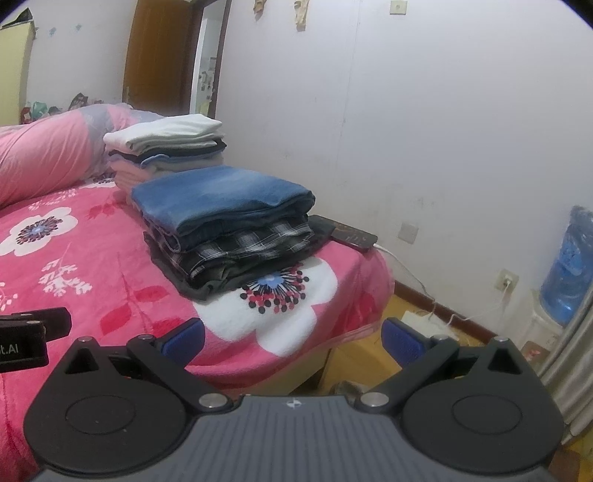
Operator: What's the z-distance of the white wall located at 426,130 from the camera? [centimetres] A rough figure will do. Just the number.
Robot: 101
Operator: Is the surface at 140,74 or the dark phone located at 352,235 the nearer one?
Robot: dark phone located at 352,235
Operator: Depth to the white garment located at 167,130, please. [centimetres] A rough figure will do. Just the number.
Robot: 50
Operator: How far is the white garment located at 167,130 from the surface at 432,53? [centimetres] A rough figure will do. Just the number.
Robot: 112
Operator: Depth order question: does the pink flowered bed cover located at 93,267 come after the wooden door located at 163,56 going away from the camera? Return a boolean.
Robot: False
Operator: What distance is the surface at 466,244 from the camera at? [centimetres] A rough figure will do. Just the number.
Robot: 103
